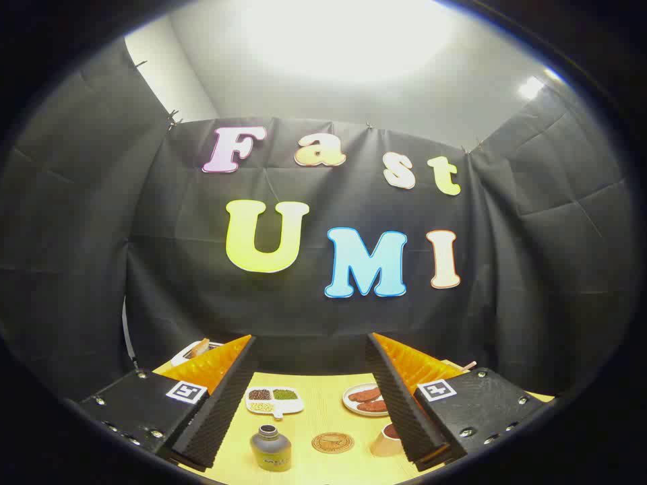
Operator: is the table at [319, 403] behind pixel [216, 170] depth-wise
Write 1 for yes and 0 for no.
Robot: 0
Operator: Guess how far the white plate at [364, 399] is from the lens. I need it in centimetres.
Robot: 43.2 cm.
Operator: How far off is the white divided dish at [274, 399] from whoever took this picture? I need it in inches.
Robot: 16.1 in.
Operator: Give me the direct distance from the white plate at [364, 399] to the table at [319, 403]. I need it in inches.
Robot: 4.8 in.
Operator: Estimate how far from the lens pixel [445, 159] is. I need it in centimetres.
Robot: 107.1 cm.
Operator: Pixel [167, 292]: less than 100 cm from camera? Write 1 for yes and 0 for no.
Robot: 1
